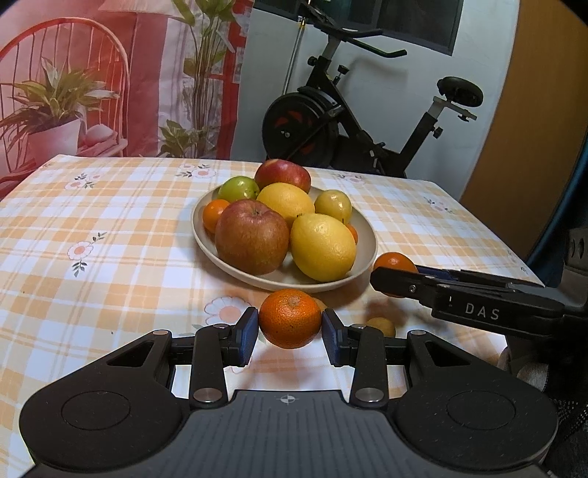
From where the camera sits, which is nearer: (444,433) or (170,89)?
(444,433)

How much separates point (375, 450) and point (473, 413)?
0.026 m

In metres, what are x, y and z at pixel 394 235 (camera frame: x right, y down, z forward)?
(0.144, -0.018, 0.350)

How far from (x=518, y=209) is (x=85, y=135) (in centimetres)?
121.1

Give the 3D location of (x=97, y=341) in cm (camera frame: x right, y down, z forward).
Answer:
(-14.2, 6.9, 16.2)

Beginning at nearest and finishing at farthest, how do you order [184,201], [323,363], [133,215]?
[323,363] → [133,215] → [184,201]

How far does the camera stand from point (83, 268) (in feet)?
0.692

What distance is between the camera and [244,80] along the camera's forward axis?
1.302 meters

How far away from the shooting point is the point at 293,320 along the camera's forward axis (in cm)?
14.1

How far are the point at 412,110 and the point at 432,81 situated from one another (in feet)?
0.662

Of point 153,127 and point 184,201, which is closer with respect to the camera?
point 184,201

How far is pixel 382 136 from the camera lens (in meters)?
1.350

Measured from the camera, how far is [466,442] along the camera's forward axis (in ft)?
0.122

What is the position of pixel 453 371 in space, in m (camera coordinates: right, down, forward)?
(0.047, 0.035, 0.062)

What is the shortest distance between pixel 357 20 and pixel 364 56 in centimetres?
33.3

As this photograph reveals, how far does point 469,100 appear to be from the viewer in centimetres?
78.2

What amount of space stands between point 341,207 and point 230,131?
2.797 feet

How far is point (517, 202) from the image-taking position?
2.020ft

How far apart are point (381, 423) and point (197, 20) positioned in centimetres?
93.4

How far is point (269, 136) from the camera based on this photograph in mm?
1459

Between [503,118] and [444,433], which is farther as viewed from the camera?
[503,118]

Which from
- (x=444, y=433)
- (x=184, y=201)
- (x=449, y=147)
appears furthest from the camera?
(x=449, y=147)

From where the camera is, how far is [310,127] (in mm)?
1271
